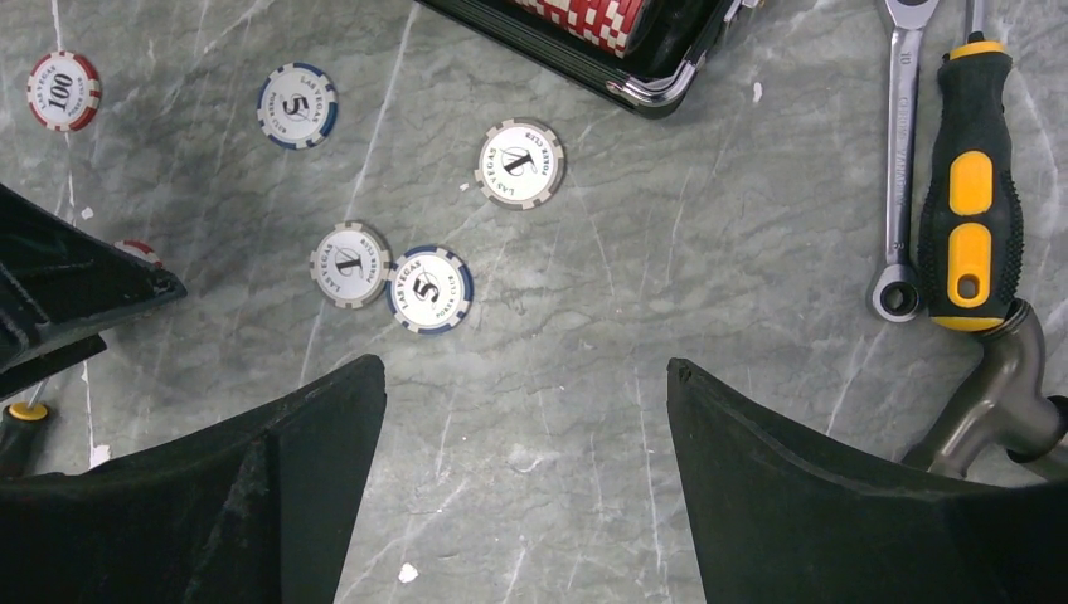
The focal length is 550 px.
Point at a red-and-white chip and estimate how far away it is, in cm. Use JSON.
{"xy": [64, 81], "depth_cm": 27.6}
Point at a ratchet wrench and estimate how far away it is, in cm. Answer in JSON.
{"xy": [896, 301], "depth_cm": 21.5}
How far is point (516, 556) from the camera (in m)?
0.25
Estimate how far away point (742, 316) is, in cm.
22.7
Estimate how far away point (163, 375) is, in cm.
27.5
